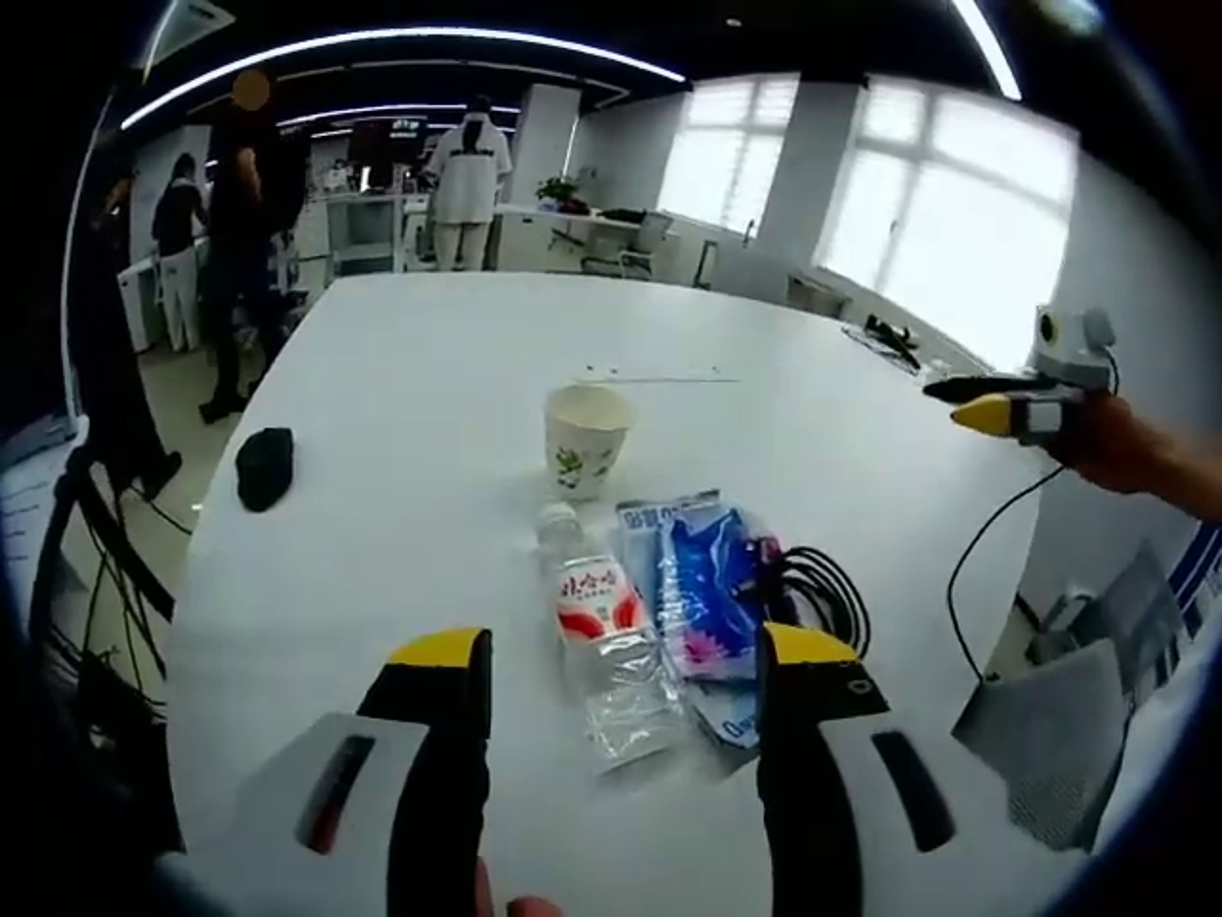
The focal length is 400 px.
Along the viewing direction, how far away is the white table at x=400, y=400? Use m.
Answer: Around 0.406 m.
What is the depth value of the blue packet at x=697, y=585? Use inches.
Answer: Around 10.8 in.
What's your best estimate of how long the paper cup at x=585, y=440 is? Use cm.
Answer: Around 9.9 cm.
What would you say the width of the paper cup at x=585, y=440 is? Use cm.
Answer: Around 6.1 cm.
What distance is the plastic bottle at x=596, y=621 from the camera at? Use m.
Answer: Around 0.202 m.
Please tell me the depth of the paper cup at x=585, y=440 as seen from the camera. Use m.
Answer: Around 0.304 m.
